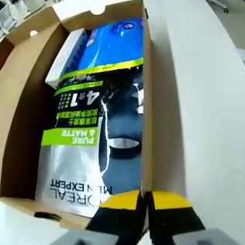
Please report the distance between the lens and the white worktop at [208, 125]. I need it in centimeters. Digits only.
18.7

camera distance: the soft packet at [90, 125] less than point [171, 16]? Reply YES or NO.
YES

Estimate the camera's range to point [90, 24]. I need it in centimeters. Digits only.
24.3

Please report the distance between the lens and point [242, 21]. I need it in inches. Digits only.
45.2

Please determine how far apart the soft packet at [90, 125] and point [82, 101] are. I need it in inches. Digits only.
1.3

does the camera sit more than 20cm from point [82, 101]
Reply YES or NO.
NO

